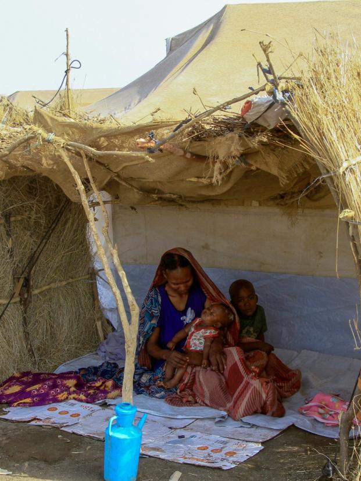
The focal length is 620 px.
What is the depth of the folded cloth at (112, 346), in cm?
603.9
